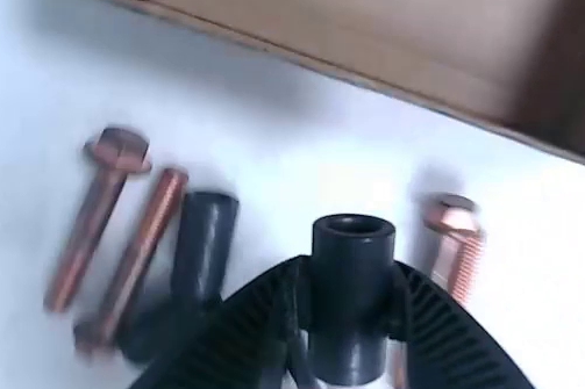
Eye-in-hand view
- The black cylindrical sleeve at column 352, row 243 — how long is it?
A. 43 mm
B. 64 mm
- A
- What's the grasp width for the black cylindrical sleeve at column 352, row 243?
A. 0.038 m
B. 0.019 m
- B
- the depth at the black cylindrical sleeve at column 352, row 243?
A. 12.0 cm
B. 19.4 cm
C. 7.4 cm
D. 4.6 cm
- A
